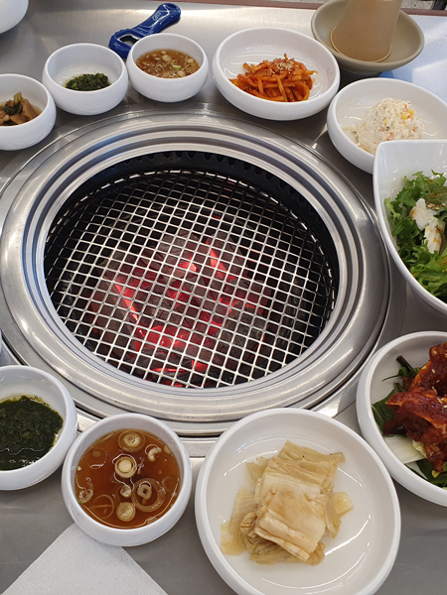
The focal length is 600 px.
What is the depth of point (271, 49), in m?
0.653
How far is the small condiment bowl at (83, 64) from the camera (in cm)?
63.7
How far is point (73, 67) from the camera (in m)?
0.618
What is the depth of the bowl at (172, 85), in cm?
65.7
